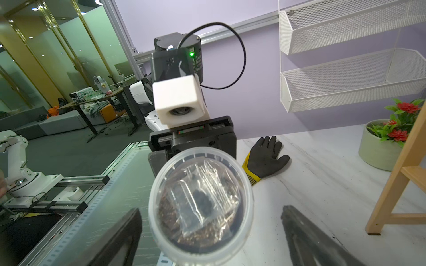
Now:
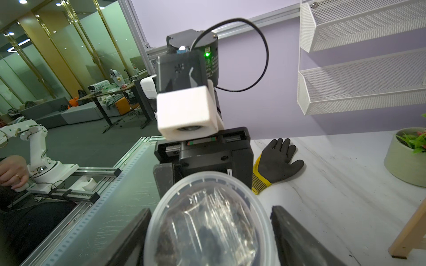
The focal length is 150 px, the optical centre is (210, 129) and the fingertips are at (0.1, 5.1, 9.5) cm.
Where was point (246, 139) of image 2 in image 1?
[229, 125]
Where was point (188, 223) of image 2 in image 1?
[183, 188]
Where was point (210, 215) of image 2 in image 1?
[202, 181]
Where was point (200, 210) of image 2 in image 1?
[193, 178]
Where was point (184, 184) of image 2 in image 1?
[178, 159]
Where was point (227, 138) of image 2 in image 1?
[213, 126]
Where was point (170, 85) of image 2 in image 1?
[163, 75]
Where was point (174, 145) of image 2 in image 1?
[166, 135]
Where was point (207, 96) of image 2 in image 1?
[194, 83]
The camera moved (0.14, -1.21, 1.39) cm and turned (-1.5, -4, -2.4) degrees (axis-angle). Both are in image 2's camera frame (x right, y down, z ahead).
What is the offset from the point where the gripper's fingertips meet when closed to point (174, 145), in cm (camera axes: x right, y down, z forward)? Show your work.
In image 1: (166, 135)
Lens distortion: small, but non-square pixels can throw off triangulation
Depth by eye ~ 15.8 cm
Right of the camera ~ -3.7 cm
Down from the camera ~ 1.5 cm
From the fingertips = (right, down, depth) - fingertips = (-3.7, 1.5, 15.8) - (0.1, 5.1, 9.5) = (-3.8, -3.6, 6.3) cm
Would the fingertips close on that exact spot? no
